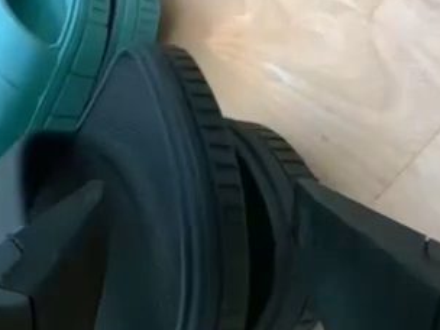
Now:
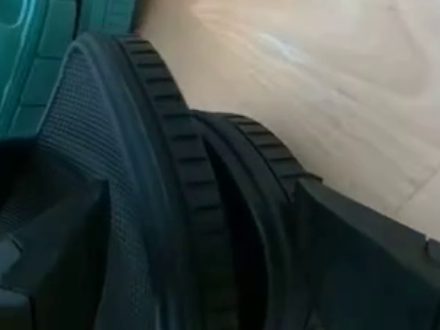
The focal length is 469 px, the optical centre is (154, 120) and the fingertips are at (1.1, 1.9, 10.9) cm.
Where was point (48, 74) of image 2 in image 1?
[78, 89]
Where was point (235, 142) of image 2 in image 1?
[255, 145]
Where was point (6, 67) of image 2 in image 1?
[43, 81]
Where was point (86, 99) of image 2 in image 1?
[131, 96]
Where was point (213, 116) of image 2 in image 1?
[237, 123]
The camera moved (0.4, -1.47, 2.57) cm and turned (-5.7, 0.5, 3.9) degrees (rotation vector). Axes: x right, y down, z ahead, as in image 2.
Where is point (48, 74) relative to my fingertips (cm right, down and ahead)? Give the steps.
Match in image 1: (78, 89)
Lens distortion: small
With the camera's turn undone = (78, 89) rotated by (5.7, -0.5, -3.9) degrees = (69, 47)
Shift in y = 47 − 74 = -27 px
Pixels from centre = 47 − 120 = -73 px
Depth = (focal length × move down − pixels from centre × move ahead) ÷ shift = (469 × (-1.47) − (-73) × 2.57) ÷ (-27) = (-689.43 − (-187.61)) ÷ (-27) = -501.82 ÷ (-27) = 18.6 cm
Right of the camera = (x − centre x) × depth ÷ focal length = (48 − 154) × 18.6 ÷ 469 = -4.2 cm
Down from the camera = (y − centre y) × depth ÷ focal length = (74 − 120) × 18.6 ÷ 469 = -1.8 cm
Offset = (right, down, depth) − fingertips = (-4.2, -1.8, 18.6) − (1.1, 1.9, 10.9) = (-5.3, -3.7, 7.7) cm
Between the fingers? no
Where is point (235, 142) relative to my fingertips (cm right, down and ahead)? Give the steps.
Match in image 1: (255, 145)
Lens distortion: small
With the camera's turn undone = (255, 145) rotated by (5.7, -0.5, -3.9) degrees = (251, 92)
Shift in y = 92 − 142 = -50 px
Pixels from centre = 92 − 120 = -28 px
Depth = (focal length × move down − pixels from centre × move ahead) ÷ shift = (469 × (-1.47) − (-28) × 2.57) ÷ (-50) = (-689.43 − (-71.96)) ÷ (-50) = -617.47 ÷ (-50) = 12.3 cm
Right of the camera = (x − centre x) × depth ÷ focal length = (235 − 154) × 12.3 ÷ 469 = 2.1 cm
Down from the camera = (y − centre y) × depth ÷ focal length = (142 − 120) × 12.3 ÷ 469 = 0.6 cm
Offset = (right, down, depth) − fingertips = (2.1, 0.6, 12.3) − (1.1, 1.9, 10.9) = (1.0, -1.3, 1.4) cm
Between the fingers? no
